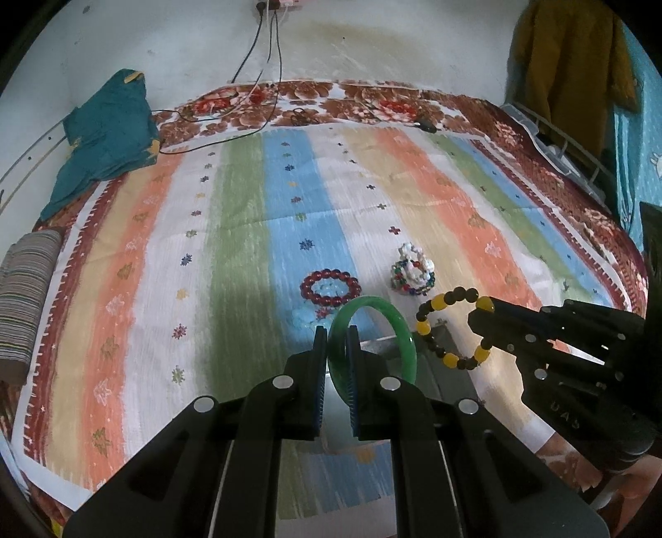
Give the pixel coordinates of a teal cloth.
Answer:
(108,137)

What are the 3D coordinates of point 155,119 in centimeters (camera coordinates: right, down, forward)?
(-67.7, -58.0, 64.5)

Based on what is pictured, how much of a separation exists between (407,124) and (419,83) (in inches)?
14.98

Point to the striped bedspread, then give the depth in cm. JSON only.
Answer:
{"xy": [248, 232], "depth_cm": 38.9}

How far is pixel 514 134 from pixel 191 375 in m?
1.374

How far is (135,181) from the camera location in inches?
18.82

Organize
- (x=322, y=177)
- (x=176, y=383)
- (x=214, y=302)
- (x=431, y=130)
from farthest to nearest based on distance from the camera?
1. (x=431, y=130)
2. (x=322, y=177)
3. (x=214, y=302)
4. (x=176, y=383)

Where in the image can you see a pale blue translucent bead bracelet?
[304,317]

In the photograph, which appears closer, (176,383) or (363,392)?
(363,392)

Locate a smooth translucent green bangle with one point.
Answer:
(404, 331)

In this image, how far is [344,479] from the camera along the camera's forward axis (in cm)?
18.7

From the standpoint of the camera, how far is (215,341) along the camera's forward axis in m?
0.271

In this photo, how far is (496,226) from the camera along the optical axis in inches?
17.95

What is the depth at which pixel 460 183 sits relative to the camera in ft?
1.775

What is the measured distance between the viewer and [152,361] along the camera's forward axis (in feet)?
0.788

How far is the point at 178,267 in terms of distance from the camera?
1.089 ft

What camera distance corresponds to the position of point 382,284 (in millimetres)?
347

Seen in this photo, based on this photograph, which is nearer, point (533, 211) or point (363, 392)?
point (363, 392)

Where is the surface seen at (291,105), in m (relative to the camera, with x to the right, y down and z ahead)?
(-0.154, -0.581, 0.735)

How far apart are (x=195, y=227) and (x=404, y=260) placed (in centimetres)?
34.9

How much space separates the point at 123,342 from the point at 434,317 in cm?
42.5
